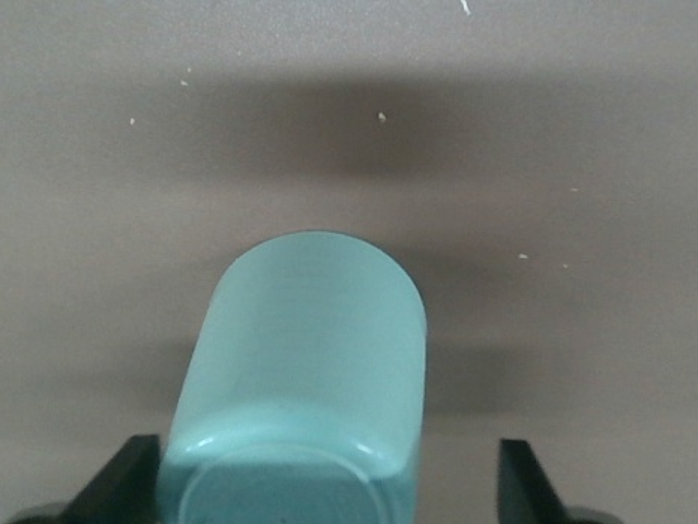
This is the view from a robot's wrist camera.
the point at <428, 508> depth from viewpoint ... 9.0 inches
the point at <452, 8> depth from viewpoint ... 6.3 inches
the point at <658, 487> depth from viewpoint ... 8.7 inches
the point at <668, 152> depth from viewpoint ... 6.8 inches
the point at <355, 344> depth from viewpoint ... 5.7 inches
the point at <243, 427> depth from viewpoint ... 4.6 inches
